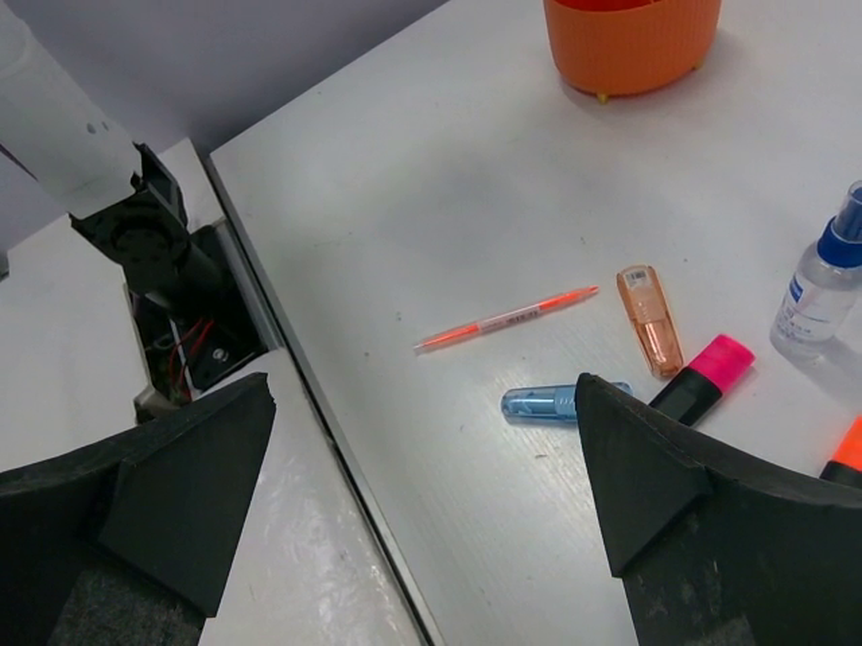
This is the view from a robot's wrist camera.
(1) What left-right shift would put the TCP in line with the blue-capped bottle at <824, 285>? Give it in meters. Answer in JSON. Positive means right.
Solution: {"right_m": 0.200}
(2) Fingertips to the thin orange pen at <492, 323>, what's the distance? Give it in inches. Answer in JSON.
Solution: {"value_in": 10.0}
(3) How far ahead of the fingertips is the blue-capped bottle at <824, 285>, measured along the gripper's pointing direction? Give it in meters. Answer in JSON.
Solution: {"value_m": 0.104}
